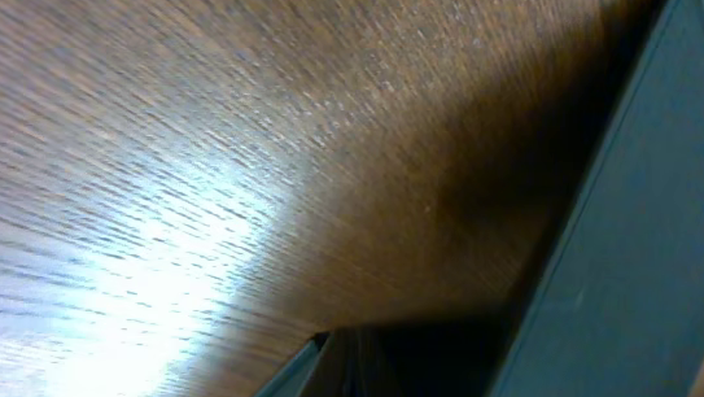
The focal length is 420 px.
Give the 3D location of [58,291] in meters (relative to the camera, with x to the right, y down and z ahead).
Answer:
(-0.081, 0.026, 0.116)

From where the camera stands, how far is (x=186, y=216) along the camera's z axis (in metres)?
0.114

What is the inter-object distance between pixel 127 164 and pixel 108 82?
2.0 cm

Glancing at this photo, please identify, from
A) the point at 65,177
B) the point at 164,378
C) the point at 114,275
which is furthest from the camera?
the point at 164,378

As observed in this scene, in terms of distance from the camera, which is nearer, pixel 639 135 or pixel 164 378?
pixel 639 135

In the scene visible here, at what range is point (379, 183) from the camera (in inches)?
5.04

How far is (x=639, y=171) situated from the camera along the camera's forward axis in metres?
0.127

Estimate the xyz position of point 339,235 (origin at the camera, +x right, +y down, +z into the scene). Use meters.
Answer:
(-0.004, 0.012, 0.138)

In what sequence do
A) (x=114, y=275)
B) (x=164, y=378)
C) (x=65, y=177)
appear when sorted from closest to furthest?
(x=65, y=177)
(x=114, y=275)
(x=164, y=378)

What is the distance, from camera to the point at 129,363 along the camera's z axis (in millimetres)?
146

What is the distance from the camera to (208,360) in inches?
6.27

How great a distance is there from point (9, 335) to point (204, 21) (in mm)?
108

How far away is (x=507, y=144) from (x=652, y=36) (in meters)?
0.047

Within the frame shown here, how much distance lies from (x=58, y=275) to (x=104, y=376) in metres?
0.054

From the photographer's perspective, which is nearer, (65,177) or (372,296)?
(65,177)

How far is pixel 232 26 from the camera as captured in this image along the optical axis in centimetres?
8.7

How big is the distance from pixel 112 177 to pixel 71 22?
0.036 meters

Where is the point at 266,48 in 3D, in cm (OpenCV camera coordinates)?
(-1.9, -3.3, 9.2)

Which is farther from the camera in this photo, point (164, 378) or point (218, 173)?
point (164, 378)

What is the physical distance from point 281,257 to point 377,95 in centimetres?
6.0

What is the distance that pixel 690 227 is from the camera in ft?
0.536

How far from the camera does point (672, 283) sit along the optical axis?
0.167m

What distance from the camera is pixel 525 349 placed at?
114 millimetres
